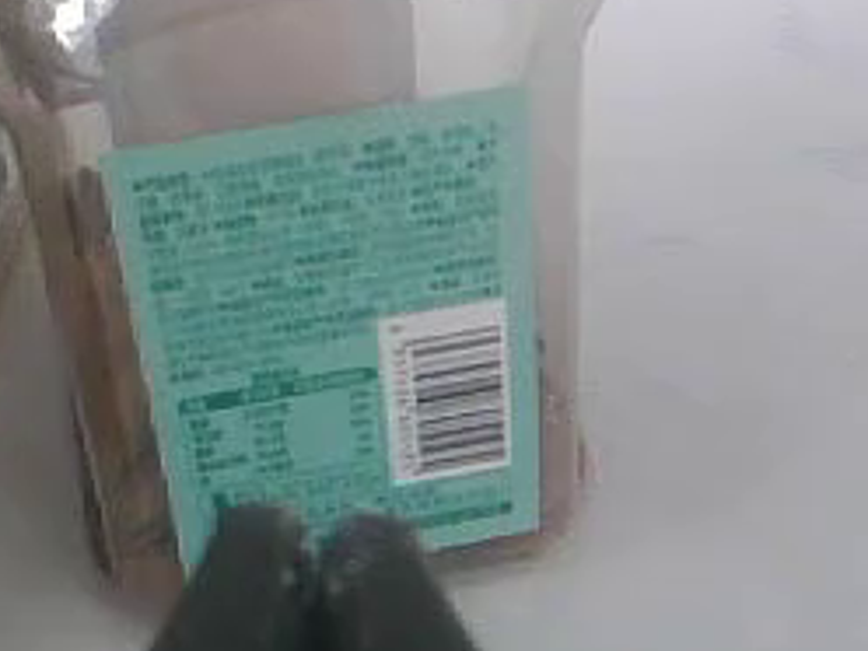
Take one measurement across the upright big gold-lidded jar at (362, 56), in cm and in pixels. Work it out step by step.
True size ~ 8.4 cm
Endpoints: (59, 116), (598, 10)
Apparent size = sqrt((598 - 59)**2 + (116 - 10)**2) = 549 px
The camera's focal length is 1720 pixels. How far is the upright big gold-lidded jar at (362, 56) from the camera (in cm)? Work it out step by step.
Distance = focal length * true size / apparent size = 1720 * 8.4 / 549 = 26.3 cm
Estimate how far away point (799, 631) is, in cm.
29.9
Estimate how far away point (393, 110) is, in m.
0.25
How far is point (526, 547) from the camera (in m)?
0.32
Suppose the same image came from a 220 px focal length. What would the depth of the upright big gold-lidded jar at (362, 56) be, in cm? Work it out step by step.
Distance = focal length * true size / apparent size = 220 * 8.4 / 549 = 3.4 cm
